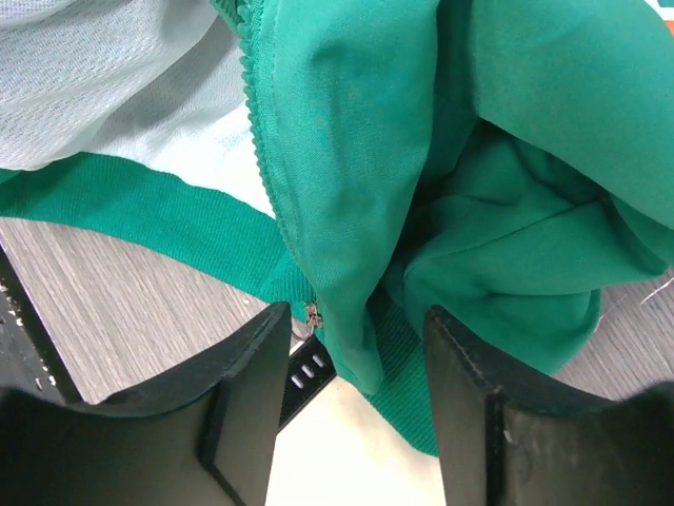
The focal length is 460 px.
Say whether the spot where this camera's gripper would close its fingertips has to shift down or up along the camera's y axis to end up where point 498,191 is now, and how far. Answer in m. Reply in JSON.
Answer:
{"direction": "up", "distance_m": 0.040}

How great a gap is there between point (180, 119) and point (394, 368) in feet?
0.506

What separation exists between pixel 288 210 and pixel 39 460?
0.246 feet

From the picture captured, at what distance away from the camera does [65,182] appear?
0.231m

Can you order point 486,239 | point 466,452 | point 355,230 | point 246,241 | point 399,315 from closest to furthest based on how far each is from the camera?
point 466,452 < point 355,230 < point 486,239 < point 399,315 < point 246,241

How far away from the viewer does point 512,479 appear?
2.36 inches

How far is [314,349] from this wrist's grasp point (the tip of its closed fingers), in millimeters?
57

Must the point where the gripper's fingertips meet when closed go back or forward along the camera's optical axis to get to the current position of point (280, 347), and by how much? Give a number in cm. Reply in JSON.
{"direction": "back", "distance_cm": 2.1}

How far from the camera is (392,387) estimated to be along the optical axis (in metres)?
0.173

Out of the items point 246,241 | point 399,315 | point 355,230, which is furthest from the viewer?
point 246,241

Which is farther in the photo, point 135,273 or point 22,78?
point 135,273

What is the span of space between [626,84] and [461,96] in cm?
3.4

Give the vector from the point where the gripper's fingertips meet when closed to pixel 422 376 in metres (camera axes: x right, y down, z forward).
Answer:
(0.027, 0.026, 0.019)

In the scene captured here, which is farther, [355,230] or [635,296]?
[635,296]

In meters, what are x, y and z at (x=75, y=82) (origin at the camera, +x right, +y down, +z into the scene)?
(-0.072, -0.047, 0.129)

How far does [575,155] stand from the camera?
0.097m

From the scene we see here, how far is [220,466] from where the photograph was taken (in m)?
0.075

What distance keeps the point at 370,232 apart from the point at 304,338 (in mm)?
107

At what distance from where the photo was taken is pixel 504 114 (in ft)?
0.326

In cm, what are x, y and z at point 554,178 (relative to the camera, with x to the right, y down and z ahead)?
(7.1, -2.4, 14.3)

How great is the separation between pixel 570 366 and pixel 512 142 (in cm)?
10.3

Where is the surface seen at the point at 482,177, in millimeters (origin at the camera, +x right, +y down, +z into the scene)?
(48, -25, 147)

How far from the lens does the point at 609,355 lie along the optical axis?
0.183 meters

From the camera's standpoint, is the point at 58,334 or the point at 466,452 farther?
the point at 58,334

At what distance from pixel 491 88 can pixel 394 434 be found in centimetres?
15.0

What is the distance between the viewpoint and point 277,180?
0.105m

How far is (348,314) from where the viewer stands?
0.126 meters
